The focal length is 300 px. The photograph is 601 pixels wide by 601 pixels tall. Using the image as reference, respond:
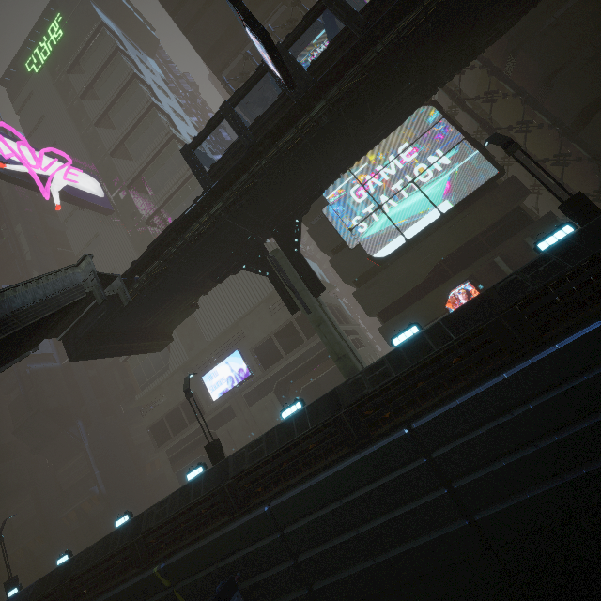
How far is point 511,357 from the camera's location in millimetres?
8945

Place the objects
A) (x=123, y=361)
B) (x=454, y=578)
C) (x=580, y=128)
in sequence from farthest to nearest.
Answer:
(x=123, y=361), (x=580, y=128), (x=454, y=578)

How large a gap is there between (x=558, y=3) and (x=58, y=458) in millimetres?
62580

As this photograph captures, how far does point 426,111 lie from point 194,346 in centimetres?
2862

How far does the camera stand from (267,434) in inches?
488

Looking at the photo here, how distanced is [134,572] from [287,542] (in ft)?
28.4

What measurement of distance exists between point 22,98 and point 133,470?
5943 centimetres

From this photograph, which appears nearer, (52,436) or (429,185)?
(429,185)

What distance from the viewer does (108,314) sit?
1539 cm

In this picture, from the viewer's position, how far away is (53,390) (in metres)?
37.0

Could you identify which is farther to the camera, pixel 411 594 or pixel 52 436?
pixel 52 436

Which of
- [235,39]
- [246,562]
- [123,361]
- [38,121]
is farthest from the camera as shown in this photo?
[38,121]

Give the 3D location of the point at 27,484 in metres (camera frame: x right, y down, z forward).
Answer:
(-35.77, 24.07, 39.41)

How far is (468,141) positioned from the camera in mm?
18828

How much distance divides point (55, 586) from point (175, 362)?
18714 millimetres

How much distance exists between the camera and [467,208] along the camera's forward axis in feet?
65.8

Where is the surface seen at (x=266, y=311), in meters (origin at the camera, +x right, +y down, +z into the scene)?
(-3.27, 1.03, 28.69)

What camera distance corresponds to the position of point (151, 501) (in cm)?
3516

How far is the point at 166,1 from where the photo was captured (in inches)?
1199

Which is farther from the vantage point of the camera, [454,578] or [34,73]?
[34,73]

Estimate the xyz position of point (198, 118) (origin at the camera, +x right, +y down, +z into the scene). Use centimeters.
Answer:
(-2187, -3900, 6450)

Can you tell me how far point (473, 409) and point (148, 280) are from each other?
15.0 metres

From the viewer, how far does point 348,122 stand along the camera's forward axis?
13273mm
